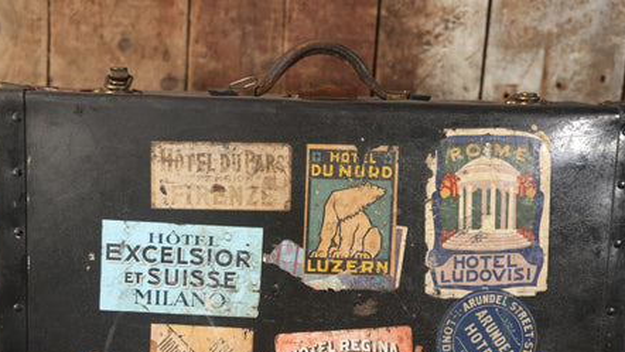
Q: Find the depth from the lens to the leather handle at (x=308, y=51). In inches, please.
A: Approx. 52.0 in
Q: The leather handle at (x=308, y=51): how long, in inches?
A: Approx. 6.8 in
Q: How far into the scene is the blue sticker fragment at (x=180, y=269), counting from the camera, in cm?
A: Approx. 127.7 cm
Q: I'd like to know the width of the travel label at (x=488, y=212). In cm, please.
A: Approx. 11.7 cm
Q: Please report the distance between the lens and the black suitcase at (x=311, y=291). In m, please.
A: Approx. 1.287 m
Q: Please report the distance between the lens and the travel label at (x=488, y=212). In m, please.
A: Approx. 1.285 m
